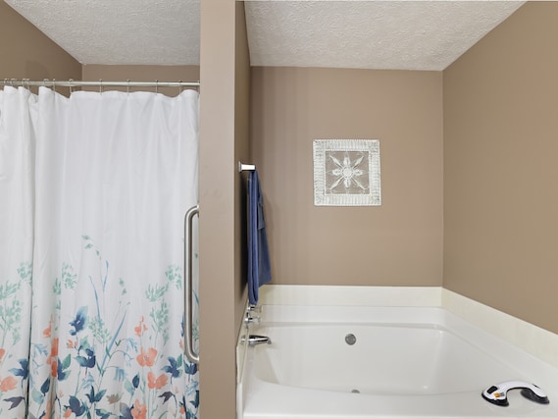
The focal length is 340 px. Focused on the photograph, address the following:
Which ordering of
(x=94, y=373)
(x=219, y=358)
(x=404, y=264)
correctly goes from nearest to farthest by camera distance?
1. (x=219, y=358)
2. (x=94, y=373)
3. (x=404, y=264)

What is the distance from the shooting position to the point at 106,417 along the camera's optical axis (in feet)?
4.71

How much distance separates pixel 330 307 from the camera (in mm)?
2237

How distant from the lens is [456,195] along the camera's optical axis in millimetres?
2155

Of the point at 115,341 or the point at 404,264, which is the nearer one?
the point at 115,341

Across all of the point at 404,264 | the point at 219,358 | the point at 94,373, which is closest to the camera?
the point at 219,358

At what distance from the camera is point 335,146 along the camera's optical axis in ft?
7.47

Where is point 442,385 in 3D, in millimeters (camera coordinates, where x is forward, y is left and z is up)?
(2004, -957, -1030)

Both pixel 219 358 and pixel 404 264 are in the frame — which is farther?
pixel 404 264

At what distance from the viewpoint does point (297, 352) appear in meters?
2.12

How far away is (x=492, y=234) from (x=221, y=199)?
57.9 inches

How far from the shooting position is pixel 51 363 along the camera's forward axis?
146cm

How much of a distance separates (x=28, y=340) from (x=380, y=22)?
224 cm

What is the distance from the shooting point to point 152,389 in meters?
1.46

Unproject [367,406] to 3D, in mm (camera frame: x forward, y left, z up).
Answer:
(1237, -321, -720)

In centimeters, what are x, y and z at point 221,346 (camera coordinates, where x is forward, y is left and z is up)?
(120, 21, -49)

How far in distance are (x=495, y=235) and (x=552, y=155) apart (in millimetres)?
495

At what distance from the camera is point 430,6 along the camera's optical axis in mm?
1624

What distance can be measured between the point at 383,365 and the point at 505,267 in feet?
3.06

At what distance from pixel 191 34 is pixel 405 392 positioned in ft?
8.07

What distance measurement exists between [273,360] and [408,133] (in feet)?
5.63

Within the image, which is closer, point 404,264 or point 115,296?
point 115,296

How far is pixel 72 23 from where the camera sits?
1.73m
